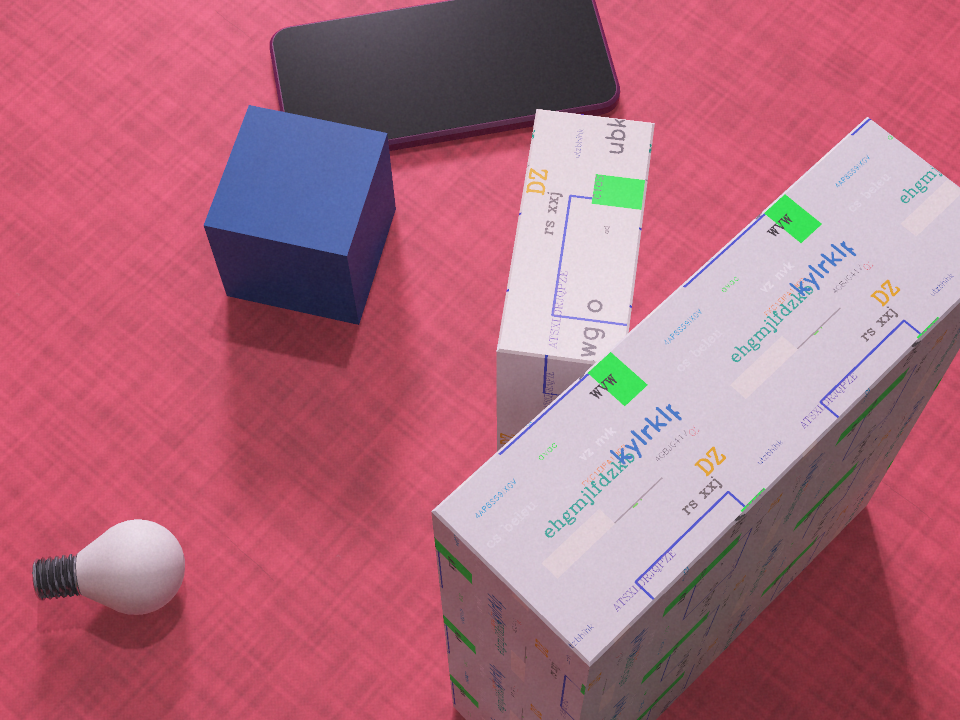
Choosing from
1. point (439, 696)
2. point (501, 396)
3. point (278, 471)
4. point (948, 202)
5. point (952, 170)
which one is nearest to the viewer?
point (948, 202)

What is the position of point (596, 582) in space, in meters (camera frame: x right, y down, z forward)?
(0.030, 0.057, 0.404)

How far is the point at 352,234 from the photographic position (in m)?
0.630

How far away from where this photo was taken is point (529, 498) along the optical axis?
0.414 m

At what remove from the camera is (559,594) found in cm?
40.2

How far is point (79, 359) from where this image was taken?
26.54 inches

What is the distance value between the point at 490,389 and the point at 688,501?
0.259m

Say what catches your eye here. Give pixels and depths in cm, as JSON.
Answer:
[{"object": "phone", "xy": [447, 68], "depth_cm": 72.8}, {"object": "block", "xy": [302, 214], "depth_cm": 63.4}]

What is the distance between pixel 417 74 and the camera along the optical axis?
727 mm

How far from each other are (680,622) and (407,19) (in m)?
0.376

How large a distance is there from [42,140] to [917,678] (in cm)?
44.7

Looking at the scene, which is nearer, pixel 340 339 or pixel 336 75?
pixel 340 339

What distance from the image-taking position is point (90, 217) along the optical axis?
0.705m

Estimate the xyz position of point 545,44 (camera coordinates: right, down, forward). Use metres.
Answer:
(0.030, -0.147, 0.733)

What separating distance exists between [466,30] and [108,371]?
23.0 cm

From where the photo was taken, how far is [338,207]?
0.636m

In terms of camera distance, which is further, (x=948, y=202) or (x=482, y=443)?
(x=482, y=443)

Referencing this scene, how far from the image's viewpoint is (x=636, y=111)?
2.383ft
